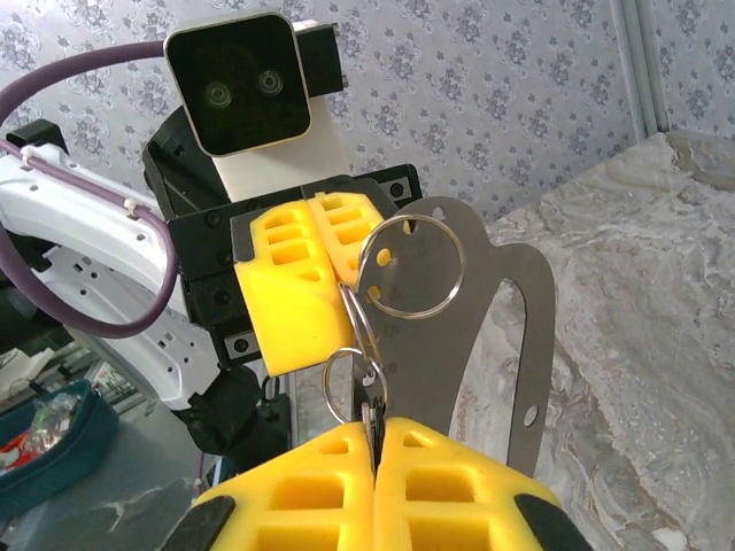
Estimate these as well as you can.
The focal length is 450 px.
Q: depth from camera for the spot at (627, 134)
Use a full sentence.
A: Along the camera's viewing axis, the spot at (627, 134) is 31.6 in out.
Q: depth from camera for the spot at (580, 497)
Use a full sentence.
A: Along the camera's viewing axis, the spot at (580, 497) is 14.1 in out.
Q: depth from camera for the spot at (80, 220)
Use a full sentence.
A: Along the camera's viewing axis, the spot at (80, 220) is 12.7 in out.
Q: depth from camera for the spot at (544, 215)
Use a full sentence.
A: Along the camera's viewing axis, the spot at (544, 215) is 27.9 in out.
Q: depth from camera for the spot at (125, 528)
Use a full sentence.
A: Along the camera's viewing axis, the spot at (125, 528) is 23.0 in out.
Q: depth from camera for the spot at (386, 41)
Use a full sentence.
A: Along the camera's viewing axis, the spot at (386, 41) is 26.4 in out.
